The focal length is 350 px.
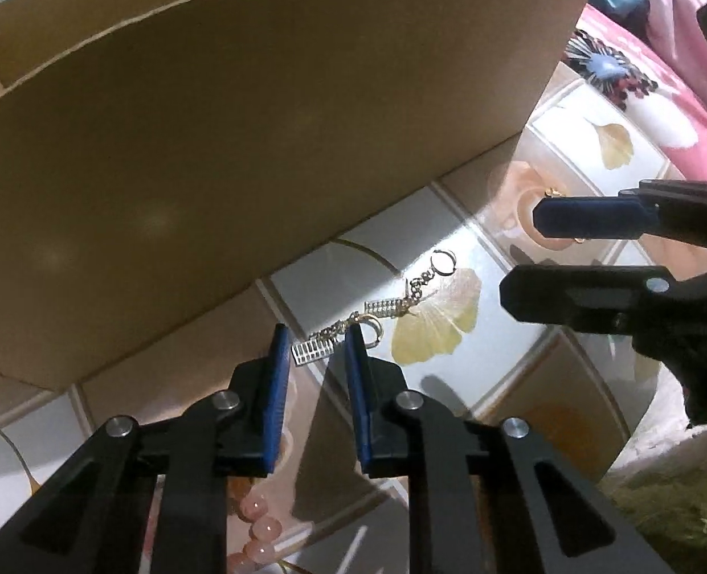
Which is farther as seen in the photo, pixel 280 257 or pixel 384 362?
pixel 280 257

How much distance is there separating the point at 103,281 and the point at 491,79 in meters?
0.15

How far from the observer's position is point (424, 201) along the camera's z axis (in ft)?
0.53

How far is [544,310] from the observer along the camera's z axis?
0.306 ft

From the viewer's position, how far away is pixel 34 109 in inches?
1.21

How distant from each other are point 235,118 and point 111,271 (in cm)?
5.2

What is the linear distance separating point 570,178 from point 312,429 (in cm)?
20.0

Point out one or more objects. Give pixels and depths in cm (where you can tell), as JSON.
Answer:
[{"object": "ginkgo-patterned table", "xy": [430, 377], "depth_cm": 13.1}, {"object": "cardboard box", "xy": [231, 144], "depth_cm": 6.8}, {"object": "green shaggy rug", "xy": [686, 503]}]

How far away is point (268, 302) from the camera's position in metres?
0.14

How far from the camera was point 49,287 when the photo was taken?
6.3 cm

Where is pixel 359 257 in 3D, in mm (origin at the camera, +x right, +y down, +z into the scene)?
(2, -12, 147)

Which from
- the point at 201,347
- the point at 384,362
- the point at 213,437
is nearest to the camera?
the point at 213,437

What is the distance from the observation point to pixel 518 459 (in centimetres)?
6.2

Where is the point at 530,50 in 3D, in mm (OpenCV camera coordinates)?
(79, -96, 109)

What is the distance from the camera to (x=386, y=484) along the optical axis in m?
0.11

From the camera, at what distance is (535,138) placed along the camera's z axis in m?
0.19

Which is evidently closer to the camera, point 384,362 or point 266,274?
point 384,362

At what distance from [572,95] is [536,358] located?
205 mm
